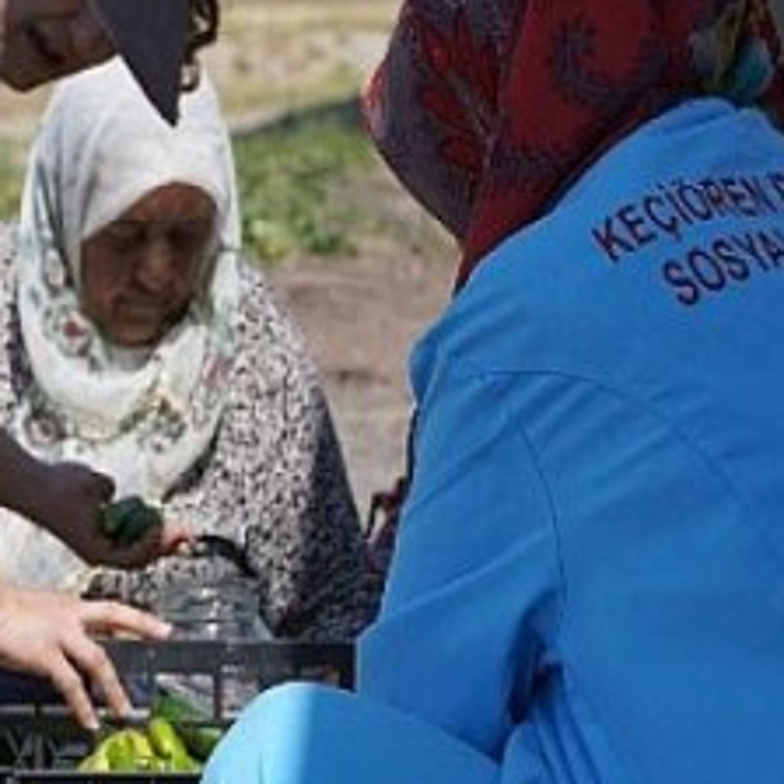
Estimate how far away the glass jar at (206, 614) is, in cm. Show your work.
Endpoints: (156, 610), (261, 607)
Physical span ≈ 12.6 cm
Span in the image = √((261 − 156)² + (610 − 607)²) = 105 px
Focal length ≈ 3780 px
Depth = focal length × physical span / span in the image = 3780 × 12.6 / 105 = 453.6 cm
